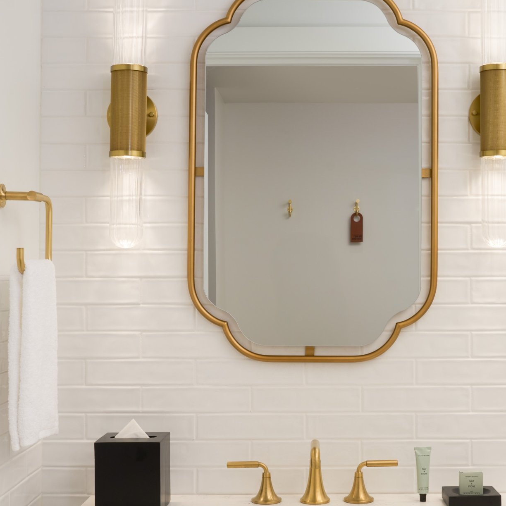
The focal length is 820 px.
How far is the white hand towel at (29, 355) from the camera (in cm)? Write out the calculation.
Opposite edges: (32, 259), (34, 444)
Actual size ~ 38.6 cm
Size in the image = sqrt((34 - 32)**2 + (444 - 259)**2) = 185 px
Depth = focal length * actual size / size in the image = 820 * 38.6 / 185 = 171.1 cm
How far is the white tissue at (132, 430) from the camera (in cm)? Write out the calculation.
Opposite edges: (114, 438), (149, 438)
Actual size ~ 8.0 cm
Size in the image = 149 - 114 = 35 px
Depth = focal length * actual size / size in the image = 820 * 8.0 / 35 = 187.4 cm
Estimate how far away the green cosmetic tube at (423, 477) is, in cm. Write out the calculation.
Opposite edges: (422, 446), (422, 501)
Actual size ~ 13.2 cm
Size in the image = 501 - 446 = 55 px
Depth = focal length * actual size / size in the image = 820 * 13.2 / 55 = 196.8 cm
